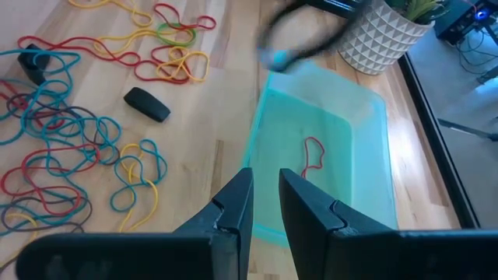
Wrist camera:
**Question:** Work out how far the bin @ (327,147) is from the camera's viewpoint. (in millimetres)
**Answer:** ~390 mm

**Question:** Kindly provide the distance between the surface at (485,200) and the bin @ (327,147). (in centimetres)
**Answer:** ~207.9 cm

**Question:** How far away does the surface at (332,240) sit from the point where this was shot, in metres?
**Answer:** ~0.060 m

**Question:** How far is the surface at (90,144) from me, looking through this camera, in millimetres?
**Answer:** ~270 mm

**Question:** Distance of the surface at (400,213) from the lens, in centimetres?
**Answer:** ~37.1 cm

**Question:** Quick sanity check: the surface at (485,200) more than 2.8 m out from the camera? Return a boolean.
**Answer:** false

